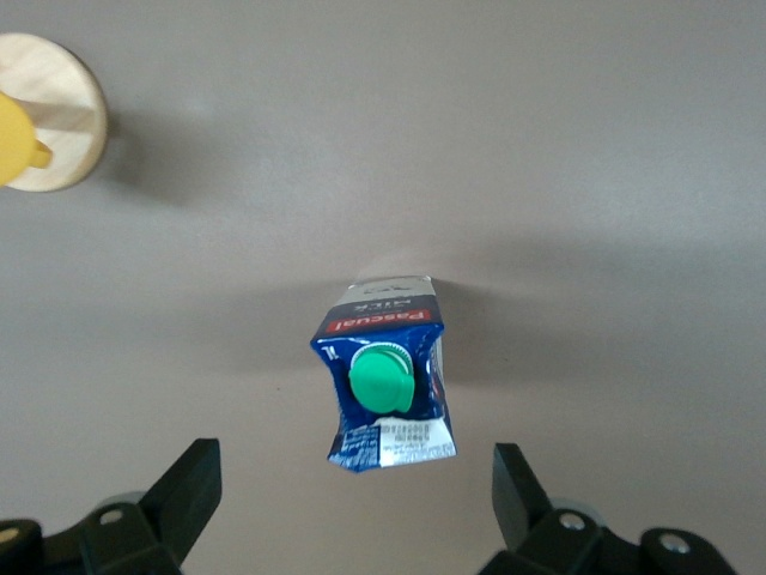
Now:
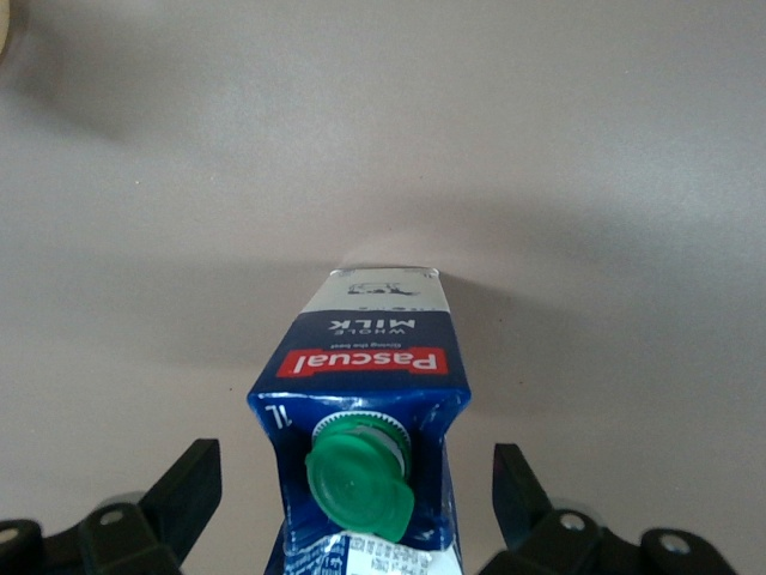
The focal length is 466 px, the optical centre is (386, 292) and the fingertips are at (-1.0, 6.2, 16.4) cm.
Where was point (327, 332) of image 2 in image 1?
[353, 311]
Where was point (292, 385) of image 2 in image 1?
[336, 335]
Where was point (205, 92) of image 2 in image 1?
[245, 165]
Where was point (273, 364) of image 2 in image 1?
[322, 328]
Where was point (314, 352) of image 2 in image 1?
[346, 320]
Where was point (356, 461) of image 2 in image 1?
[378, 368]
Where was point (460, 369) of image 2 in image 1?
[438, 317]
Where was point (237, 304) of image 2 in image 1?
[279, 319]
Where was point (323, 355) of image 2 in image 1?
[353, 320]
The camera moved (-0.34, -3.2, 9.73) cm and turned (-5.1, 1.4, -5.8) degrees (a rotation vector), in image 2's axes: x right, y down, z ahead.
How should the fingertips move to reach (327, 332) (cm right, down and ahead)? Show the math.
Match in image 1: (353, 311)
Lens distortion: small
Corrected for the turn = (353, 311) rotated by (5.1, -1.4, 5.8) degrees = (342, 266)
Shift in y = 266 - 332 = -66 px
Pixels from centre = 266 - 292 = -26 px
Depth = (focal length * move down - pixels from centre * move ahead) / shift = (466 * (-3.2) - (-26) * 9.73) / (-66) = (-1491.2 - (-252.98)) / (-66) = -1238.22 / (-66) = 18.8 cm
Right of the camera = (x - centre x) * depth / focal length = (327 - 386) * 18.8 / 466 = -2.4 cm
Down from the camera = (y - centre y) * depth / focal length = (332 - 292) * 18.8 / 466 = 1.6 cm
Offset = (right, down, depth) - fingertips = (-2.4, 1.6, 18.8) - (-1.0, 6.2, 16.4) = (-1.4, -4.6, 2.4) cm
Between the fingers? no
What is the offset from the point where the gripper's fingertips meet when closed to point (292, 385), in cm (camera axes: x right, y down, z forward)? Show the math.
Match in image 1: (336, 335)
Lens distortion: small
Corrected for the turn = (336, 335) rotated by (5.1, -1.4, 5.8) degrees = (323, 288)
Shift in y = 288 - 385 = -97 px
Pixels from centre = 288 - 292 = -4 px
Depth = (focal length * move down - pixels from centre * move ahead) / shift = (466 * (-3.2) - (-4) * 9.73) / (-97) = (-1491.2 - (-38.92)) / (-97) = -1452.28 / (-97) = 15.0 cm
Right of the camera = (x - centre x) * depth / focal length = (292 - 386) * 15.0 / 466 = -3.0 cm
Down from the camera = (y - centre y) * depth / focal length = (385 - 292) * 15.0 / 466 = 3.0 cm
Offset = (right, down, depth) - fingertips = (-3.0, 3.0, 15.0) - (-1.0, 6.2, 16.4) = (-2.0, -3.2, -1.4) cm
Between the fingers? no
